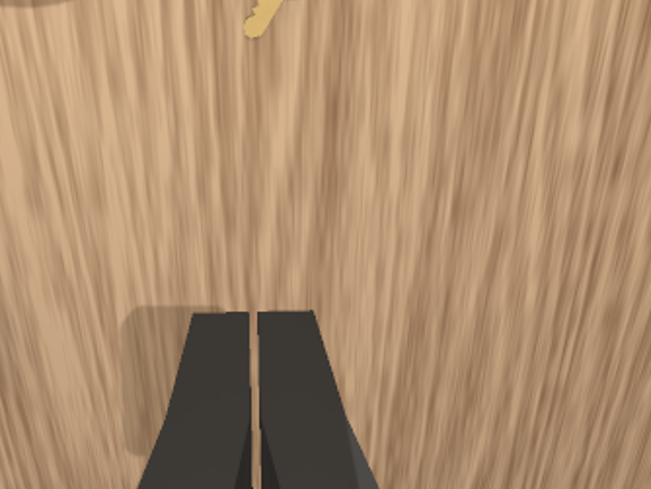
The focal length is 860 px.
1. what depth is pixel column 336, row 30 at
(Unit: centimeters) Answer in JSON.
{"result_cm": 34.4}
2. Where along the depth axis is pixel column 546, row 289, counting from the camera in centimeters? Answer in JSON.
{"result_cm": 43.6}
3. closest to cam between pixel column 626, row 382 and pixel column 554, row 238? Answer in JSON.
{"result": "pixel column 554, row 238"}
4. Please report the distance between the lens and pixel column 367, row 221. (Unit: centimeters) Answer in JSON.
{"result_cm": 39.9}
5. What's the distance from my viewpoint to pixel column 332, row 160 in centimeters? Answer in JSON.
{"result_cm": 37.8}
